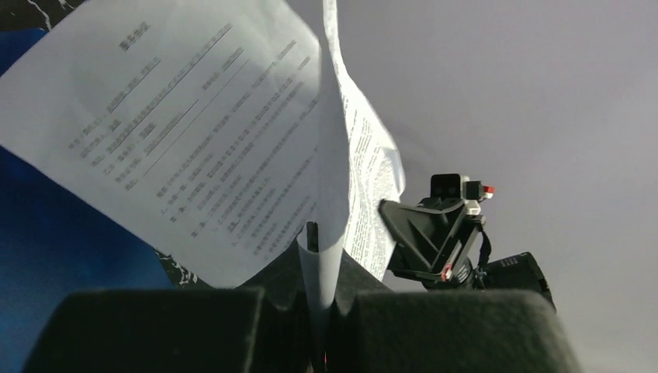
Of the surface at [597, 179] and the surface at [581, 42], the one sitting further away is the surface at [597, 179].
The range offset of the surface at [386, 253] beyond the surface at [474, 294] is 28 cm.
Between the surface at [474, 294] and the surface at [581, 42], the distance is 55 cm.
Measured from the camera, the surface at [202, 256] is 23 cm away.
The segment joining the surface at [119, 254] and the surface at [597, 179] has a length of 65 cm.
